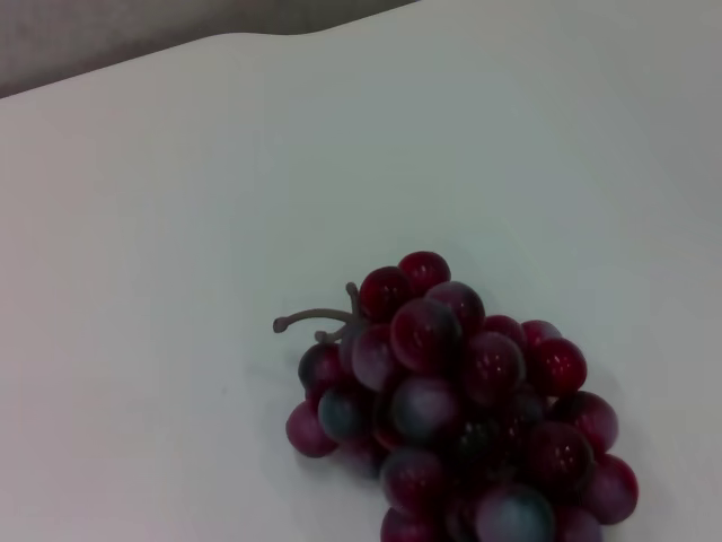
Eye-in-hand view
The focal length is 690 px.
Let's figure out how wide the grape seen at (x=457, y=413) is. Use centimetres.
1.9 centimetres

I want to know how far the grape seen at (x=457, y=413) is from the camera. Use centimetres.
18.9 centimetres

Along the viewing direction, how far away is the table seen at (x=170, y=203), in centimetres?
30.0 centimetres

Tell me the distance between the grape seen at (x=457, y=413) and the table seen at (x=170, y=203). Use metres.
0.169 metres

